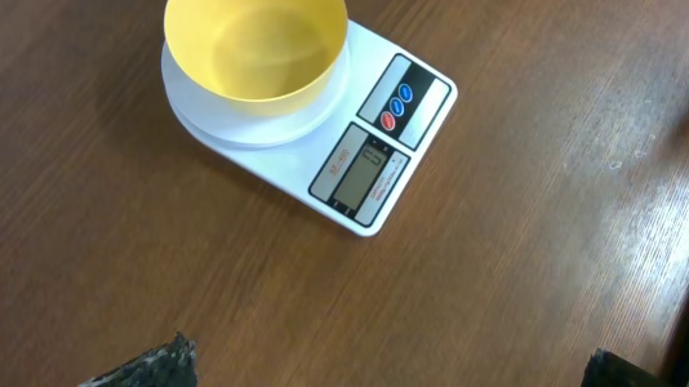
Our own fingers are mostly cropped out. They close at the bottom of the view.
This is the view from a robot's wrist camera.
Operator: Along the approach direction, how far must the gripper still advance to reach the pale yellow bowl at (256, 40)? Roughly is fine. Write numbers in words.
Robot: Twenty-eight centimetres
Operator: What's the forward offset of the white scale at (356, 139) from the fingertips along the tool axis? Roughly is fine. Write numbers in words.
Robot: Twenty-five centimetres
Operator: For the gripper to line up with the pale yellow bowl, what vertical move in the end effector's frame is needed? Roughly is fine. Write numbers in words.
Robot: Six centimetres up
Operator: How much left-right adjustment before the fingers are lined up with the pale yellow bowl? Roughly is fine. Write numbers in words.
Robot: Eleven centimetres left
Operator: How far do the fingertips need to slide left or right to match up with the white scale? Roughly is fine. Write numbers in words.
Robot: Three centimetres left
